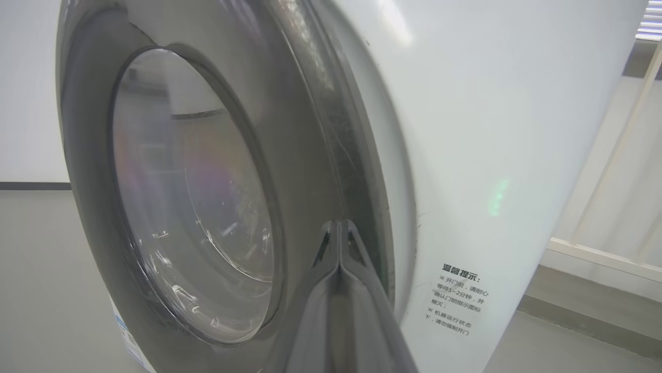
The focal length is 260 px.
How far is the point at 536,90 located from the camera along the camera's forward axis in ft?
0.417

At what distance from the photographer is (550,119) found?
12.7cm

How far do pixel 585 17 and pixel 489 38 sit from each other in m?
0.041

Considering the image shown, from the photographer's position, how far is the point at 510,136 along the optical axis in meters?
0.135

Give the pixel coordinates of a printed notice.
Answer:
(457, 297)

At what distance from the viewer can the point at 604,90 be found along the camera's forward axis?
11.3 centimetres

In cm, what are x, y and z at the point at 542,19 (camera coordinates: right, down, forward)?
(10.4, -9.3, 11.6)

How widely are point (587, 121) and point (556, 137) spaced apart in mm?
15

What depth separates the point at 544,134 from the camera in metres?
0.128

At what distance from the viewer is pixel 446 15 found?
0.136 m

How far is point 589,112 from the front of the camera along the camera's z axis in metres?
0.119

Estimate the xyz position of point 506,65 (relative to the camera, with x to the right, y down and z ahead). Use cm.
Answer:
(9.4, -7.6, 13.0)

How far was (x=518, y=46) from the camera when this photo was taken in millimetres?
125
